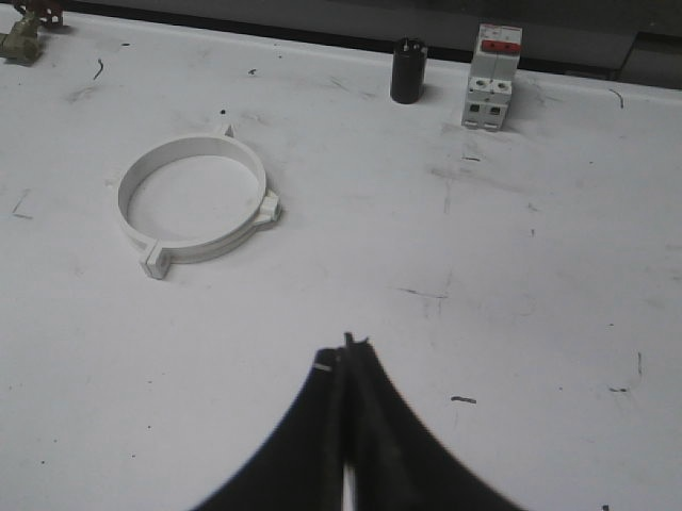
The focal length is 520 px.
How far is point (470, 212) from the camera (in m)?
0.423
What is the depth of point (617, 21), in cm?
47.0
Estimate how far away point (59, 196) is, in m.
0.440
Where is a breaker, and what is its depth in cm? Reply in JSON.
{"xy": [498, 43], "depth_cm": 43.0}
